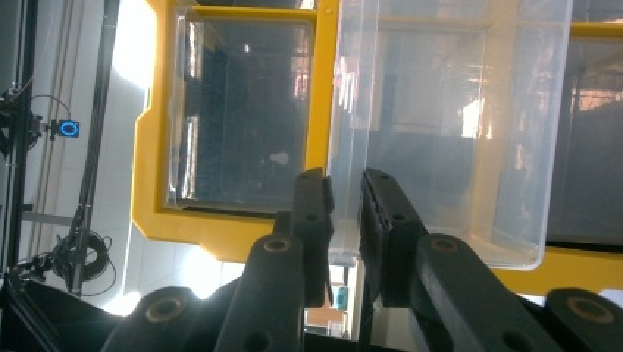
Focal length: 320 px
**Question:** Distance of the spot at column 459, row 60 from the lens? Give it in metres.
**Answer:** About 0.172 metres

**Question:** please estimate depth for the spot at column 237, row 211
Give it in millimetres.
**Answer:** About 185 millimetres

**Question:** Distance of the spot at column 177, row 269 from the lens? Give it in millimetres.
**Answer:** About 2123 millimetres

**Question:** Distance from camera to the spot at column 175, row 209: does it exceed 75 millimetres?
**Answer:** Yes

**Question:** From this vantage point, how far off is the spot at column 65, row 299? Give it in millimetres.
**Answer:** About 1316 millimetres

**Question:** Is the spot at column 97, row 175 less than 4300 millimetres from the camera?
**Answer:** Yes

